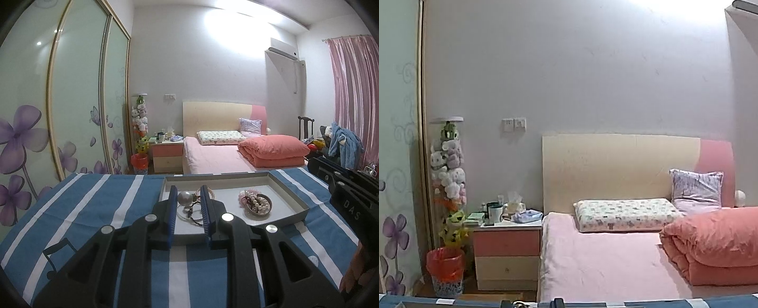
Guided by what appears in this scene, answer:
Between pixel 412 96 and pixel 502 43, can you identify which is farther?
pixel 502 43

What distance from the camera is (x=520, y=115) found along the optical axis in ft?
7.560

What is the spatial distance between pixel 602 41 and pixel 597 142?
0.763 metres

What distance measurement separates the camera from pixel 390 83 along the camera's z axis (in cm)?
176.9

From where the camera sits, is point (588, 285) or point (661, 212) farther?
point (661, 212)

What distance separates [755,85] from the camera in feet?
7.900

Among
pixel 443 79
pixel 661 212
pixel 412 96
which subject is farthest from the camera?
pixel 443 79

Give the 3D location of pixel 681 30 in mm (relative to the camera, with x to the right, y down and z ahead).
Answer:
(897, -1018, 2365)

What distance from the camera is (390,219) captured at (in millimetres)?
1652

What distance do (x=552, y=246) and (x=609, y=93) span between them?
1.226 meters

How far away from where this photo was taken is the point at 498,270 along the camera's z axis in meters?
1.954

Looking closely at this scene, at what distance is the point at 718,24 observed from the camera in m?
2.384

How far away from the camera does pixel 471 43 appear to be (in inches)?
89.80

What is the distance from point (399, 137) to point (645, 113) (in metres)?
1.695

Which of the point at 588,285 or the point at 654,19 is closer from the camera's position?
the point at 588,285

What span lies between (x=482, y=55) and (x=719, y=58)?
1.836m

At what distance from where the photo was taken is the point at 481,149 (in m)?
2.289

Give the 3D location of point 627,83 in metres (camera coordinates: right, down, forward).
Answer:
(0.438, -0.528, 2.344)

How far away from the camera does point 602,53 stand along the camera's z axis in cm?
233.4

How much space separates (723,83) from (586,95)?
1.133 metres

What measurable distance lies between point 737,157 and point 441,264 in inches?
92.06

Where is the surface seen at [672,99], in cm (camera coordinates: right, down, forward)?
(77.9, -43.5, 236.2)

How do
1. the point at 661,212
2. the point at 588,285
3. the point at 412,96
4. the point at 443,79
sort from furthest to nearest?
the point at 443,79, the point at 412,96, the point at 661,212, the point at 588,285
